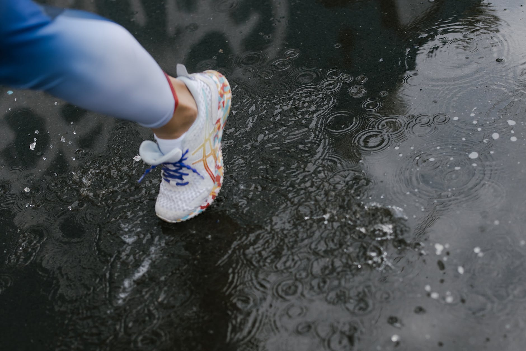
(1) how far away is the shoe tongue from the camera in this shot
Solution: 44.4 inches
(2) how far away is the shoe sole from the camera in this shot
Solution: 46.7 inches
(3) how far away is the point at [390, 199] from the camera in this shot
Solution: 45.0 inches
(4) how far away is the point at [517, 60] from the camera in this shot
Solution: 53.4 inches
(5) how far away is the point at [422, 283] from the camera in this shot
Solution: 40.7 inches
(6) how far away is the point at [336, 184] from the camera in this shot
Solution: 46.4 inches
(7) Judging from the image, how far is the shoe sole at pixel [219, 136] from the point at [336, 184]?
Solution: 8.2 inches
